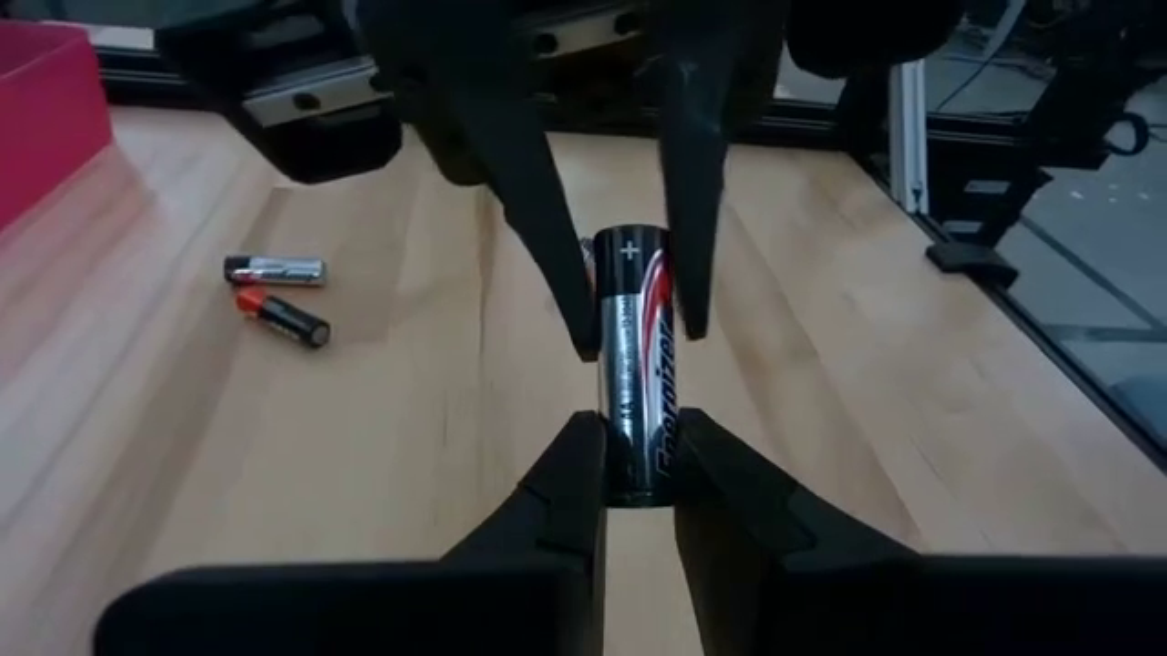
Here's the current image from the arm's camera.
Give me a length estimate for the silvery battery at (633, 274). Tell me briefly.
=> Roughly 5.0cm.
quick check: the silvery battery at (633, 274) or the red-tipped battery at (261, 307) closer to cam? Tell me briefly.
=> The silvery battery is closer to the camera.
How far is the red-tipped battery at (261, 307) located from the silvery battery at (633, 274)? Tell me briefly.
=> Around 24.4cm, point to point.
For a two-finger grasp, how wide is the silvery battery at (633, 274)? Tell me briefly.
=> Around 1.3cm across.
